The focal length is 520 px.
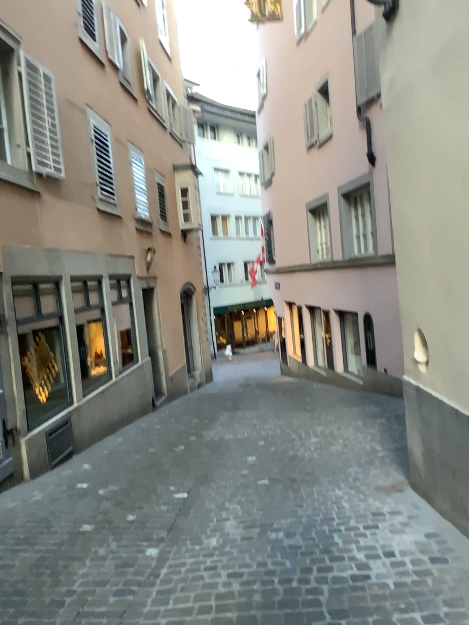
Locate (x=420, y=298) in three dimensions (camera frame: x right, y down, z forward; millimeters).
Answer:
(1277, -53, 3527)

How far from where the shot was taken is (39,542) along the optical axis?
369 cm

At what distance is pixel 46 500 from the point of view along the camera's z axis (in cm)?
469

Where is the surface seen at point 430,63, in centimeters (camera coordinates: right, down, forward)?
(112, -138, 294)

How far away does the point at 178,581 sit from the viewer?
2955 millimetres

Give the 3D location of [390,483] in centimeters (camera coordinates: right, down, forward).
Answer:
(132, 150, 434)

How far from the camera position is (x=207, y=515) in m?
4.04

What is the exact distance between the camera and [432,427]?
3484 mm

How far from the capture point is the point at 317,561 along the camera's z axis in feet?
9.88

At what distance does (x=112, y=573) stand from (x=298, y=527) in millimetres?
1267

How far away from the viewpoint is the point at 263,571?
2.96m

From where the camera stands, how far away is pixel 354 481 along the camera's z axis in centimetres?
449

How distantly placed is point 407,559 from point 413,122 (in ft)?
8.56

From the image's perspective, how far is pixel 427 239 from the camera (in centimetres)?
328

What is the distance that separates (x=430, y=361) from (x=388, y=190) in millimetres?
1325
